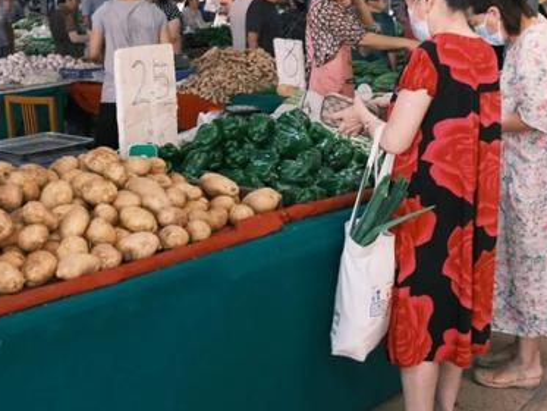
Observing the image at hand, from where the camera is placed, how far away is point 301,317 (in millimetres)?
2662

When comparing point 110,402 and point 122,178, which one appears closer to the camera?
point 110,402

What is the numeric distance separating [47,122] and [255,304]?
4.77 metres

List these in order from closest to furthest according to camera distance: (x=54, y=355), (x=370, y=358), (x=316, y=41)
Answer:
(x=54, y=355) < (x=370, y=358) < (x=316, y=41)

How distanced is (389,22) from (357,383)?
354 inches

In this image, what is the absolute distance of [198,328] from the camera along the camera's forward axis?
2.28 m

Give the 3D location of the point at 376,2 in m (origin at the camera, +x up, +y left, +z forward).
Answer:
(2.29, -1.16, 9.62)

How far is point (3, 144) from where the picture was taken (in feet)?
9.31

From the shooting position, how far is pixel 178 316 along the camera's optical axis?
2215 millimetres

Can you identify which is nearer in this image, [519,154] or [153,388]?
[153,388]

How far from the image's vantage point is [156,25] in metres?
5.28

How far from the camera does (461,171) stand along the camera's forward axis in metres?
2.47

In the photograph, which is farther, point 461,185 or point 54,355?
point 461,185

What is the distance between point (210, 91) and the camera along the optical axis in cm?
607

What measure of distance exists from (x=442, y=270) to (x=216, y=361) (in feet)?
2.36

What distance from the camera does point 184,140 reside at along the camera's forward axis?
10.8 feet

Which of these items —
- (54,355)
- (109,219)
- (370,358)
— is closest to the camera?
(54,355)

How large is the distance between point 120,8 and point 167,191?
9.84ft

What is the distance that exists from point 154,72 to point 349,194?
32.9 inches

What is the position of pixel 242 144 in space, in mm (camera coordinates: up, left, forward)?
(220, 111, 3111)

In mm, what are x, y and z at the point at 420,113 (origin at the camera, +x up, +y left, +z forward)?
(255, -408, 2374)

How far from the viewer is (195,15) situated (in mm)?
14792

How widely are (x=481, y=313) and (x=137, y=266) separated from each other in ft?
3.65
